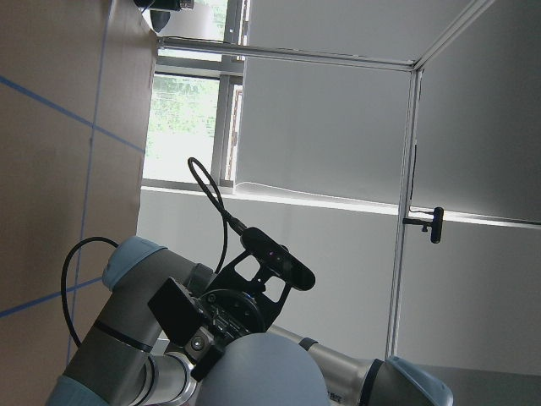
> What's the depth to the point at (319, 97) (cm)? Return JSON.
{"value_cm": 248.1}
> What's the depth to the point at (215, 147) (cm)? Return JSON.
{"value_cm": 278.3}
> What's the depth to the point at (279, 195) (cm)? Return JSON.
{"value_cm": 252.4}
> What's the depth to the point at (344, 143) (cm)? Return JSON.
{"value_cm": 249.0}
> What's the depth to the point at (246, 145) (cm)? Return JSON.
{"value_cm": 250.9}
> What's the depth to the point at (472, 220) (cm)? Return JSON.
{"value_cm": 248.6}
